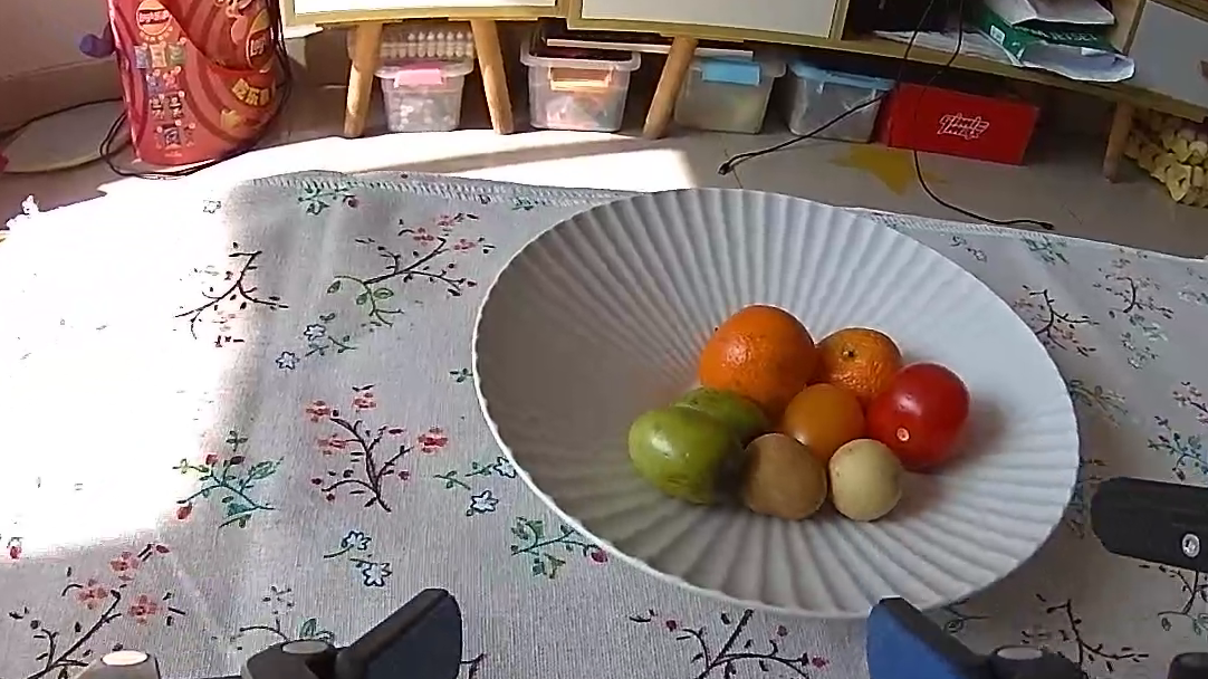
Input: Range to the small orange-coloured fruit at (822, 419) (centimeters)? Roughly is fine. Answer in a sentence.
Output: Along the camera's viewing axis, the small orange-coloured fruit at (822, 419) is 27 cm out.
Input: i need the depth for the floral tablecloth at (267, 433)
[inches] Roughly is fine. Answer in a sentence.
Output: The camera is separated from the floral tablecloth at (267, 433) by 11 in.
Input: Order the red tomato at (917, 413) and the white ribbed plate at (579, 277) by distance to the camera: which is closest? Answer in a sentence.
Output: Of the red tomato at (917, 413) and the white ribbed plate at (579, 277), nearest the camera position is the red tomato.
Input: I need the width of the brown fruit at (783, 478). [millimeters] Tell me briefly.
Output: The brown fruit at (783, 478) is roughly 25 mm across.
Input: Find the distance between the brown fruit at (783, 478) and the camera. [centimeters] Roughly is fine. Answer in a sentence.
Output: The camera is separated from the brown fruit at (783, 478) by 25 cm.
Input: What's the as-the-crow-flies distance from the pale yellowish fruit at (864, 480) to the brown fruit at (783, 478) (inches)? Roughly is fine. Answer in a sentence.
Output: The estimated distance from the brown fruit at (783, 478) to the pale yellowish fruit at (864, 480) is 1 in.
